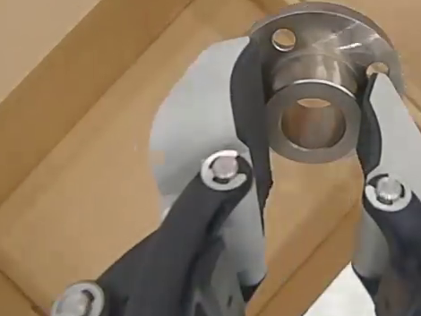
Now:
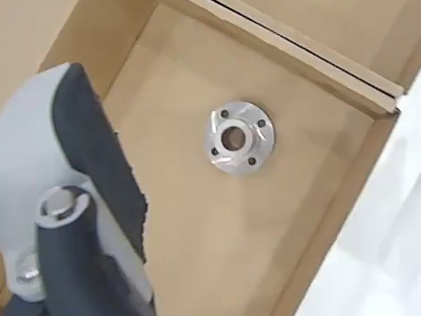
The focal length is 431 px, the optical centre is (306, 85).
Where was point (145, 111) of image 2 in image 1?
[177, 81]
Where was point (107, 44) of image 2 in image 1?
[159, 4]
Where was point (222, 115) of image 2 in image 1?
hidden
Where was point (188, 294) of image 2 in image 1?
hidden
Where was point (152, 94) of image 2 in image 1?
[189, 66]
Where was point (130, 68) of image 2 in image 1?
[172, 34]
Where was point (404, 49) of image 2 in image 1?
out of view
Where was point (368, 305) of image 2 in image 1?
out of view
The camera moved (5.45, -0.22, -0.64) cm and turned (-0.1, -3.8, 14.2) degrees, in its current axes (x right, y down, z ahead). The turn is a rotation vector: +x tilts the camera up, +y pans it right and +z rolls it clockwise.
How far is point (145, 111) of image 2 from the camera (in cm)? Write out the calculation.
In image 1: (177, 81)
Lens distortion: small
With the camera's turn undone = (177, 81) rotated by (0.1, 3.8, -14.2) degrees = (210, 108)
Shift in x = 210 - 145 = 65 px
Pixels from centre = 210 - 306 = -96 px
Depth = (focal length * move right - pixels from centre * move ahead) / shift = (431 * 5.45 - (-96) * (-0.64)) / 65 = (2348.95 - 61.44) / 65 = 2287.51 / 65 = 35.2 cm
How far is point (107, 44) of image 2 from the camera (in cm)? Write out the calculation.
In image 1: (159, 4)
Lens distortion: small
With the camera's turn undone = (159, 4) rotated by (0.1, 3.8, -14.2) degrees = (175, 39)
Shift in x = 175 - 107 = 68 px
Pixels from centre = 175 - 306 = -131 px
Depth = (focal length * move right - pixels from centre * move ahead) / shift = (431 * 5.45 - (-131) * (-0.64)) / 68 = (2348.95 - 83.84) / 68 = 2265.11 / 68 = 33.3 cm
